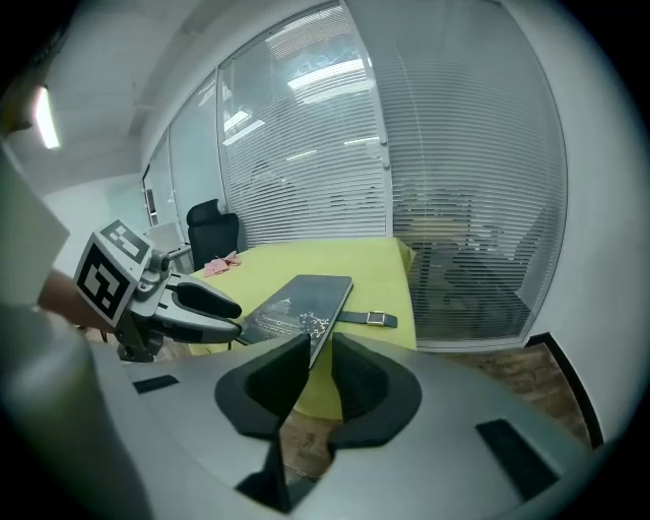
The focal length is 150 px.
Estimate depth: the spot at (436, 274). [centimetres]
approximately 66.6 cm
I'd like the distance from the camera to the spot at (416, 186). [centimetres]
approximately 57.5 cm
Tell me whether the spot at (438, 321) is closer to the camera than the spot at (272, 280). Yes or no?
no
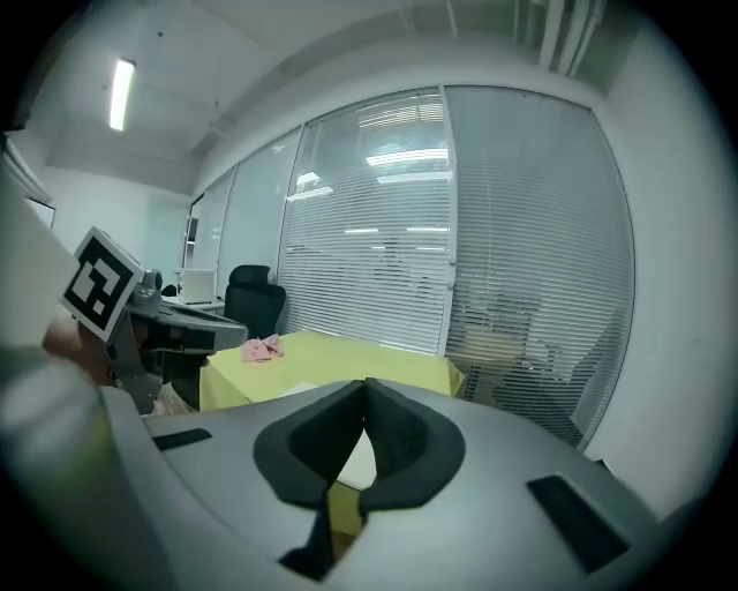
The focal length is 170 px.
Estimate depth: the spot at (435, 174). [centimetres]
approximately 73.3 cm
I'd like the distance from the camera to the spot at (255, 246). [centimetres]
approximately 120.5 cm
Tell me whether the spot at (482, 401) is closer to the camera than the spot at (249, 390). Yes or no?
no
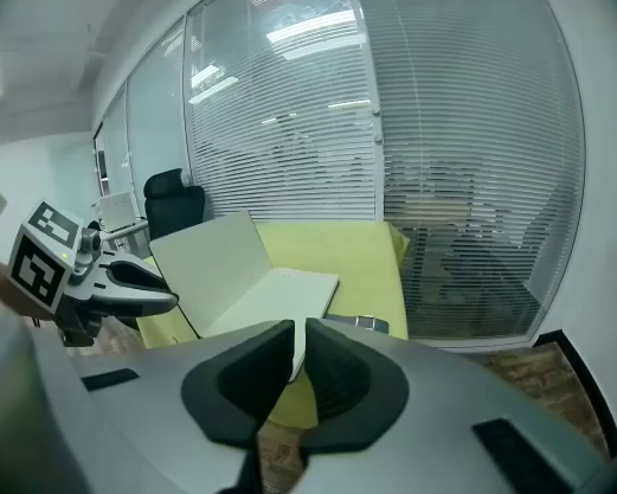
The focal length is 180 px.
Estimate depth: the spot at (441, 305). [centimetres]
approximately 75.2 cm
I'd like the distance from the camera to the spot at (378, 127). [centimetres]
approximately 55.2 cm
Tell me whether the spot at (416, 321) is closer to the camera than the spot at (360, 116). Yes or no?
no
